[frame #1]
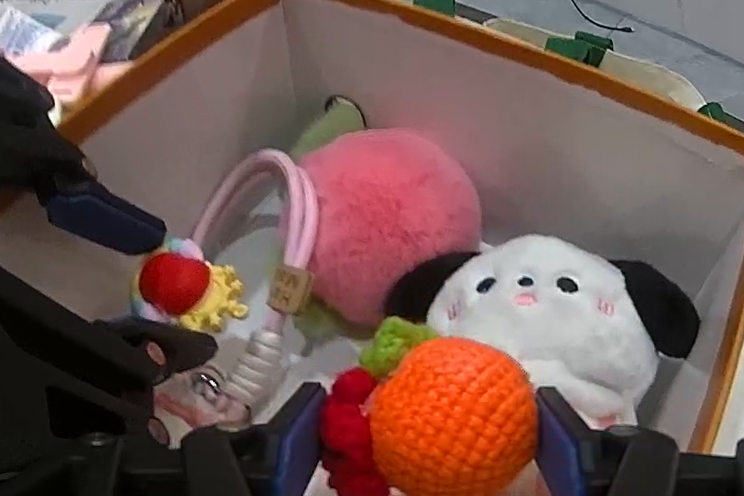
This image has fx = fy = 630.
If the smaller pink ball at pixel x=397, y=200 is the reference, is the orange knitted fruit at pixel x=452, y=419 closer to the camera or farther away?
Closer
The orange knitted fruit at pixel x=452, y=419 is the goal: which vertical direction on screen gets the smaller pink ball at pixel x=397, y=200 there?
Down
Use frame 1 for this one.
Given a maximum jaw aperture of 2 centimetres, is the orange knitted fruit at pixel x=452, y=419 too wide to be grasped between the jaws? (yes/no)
Yes
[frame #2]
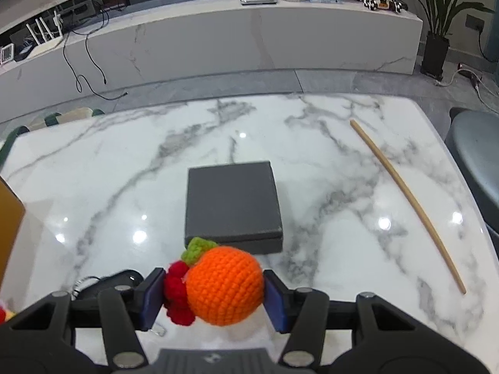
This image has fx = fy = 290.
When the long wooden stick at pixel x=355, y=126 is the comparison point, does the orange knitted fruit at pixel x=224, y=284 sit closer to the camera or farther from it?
Closer
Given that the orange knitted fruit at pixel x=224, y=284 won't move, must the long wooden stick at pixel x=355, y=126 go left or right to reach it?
Left
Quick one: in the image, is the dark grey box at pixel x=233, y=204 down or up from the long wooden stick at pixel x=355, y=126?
Down
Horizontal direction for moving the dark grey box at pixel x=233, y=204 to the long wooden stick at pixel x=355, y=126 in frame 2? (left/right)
Right
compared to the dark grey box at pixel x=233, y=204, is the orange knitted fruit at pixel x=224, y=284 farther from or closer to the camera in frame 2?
Closer
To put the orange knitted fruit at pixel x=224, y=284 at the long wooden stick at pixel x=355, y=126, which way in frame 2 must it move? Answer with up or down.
Up
